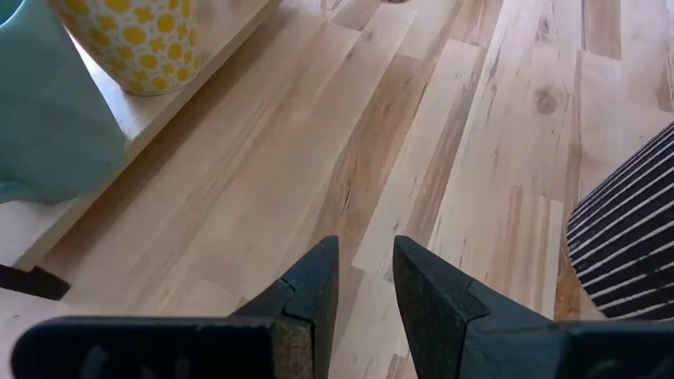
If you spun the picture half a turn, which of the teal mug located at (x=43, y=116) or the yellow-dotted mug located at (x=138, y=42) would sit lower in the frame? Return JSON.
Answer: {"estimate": "the yellow-dotted mug"}
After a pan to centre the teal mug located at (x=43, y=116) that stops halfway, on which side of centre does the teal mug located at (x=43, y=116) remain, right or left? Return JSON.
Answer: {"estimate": "left"}
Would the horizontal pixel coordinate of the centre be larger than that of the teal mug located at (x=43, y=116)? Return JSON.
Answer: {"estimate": "yes"}
